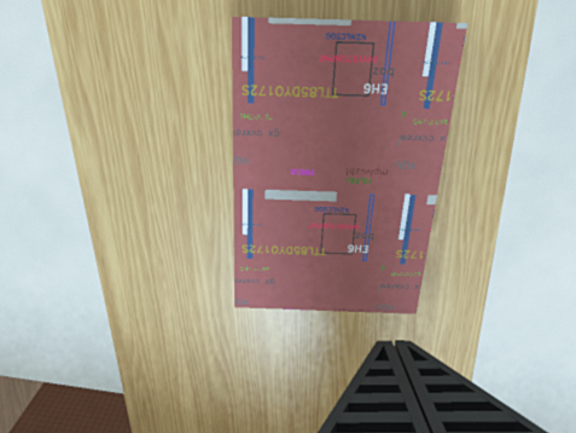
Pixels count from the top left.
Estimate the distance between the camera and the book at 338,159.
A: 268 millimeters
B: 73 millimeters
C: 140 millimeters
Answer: A
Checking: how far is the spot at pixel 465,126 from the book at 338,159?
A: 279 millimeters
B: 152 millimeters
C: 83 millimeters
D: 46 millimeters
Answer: C
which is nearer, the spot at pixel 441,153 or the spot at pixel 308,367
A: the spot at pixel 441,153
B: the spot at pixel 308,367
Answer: A
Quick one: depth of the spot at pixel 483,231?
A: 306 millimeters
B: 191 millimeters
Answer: A
